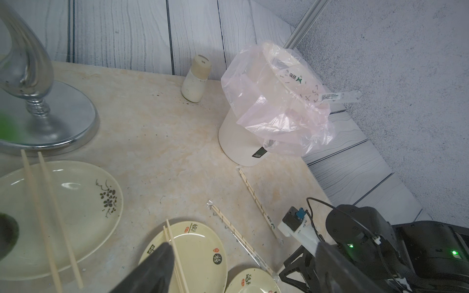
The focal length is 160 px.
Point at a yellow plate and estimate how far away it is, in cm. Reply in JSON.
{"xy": [253, 281], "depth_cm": 32.7}
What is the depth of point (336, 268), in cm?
7.4
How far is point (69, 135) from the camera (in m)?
0.274
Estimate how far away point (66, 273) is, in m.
0.216
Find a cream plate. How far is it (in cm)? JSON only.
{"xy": [88, 192], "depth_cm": 26.3}
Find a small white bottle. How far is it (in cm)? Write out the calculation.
Pixel: (193, 88)
Opposite edges: (187, 74), (205, 82)
Span in the image = √((205 − 187)² + (82 − 74)²) = 20 px
Real span ≈ 5.2 cm
Distance = focal length × real span / span in the image = 160 × 5.2 / 20 = 41.6 cm
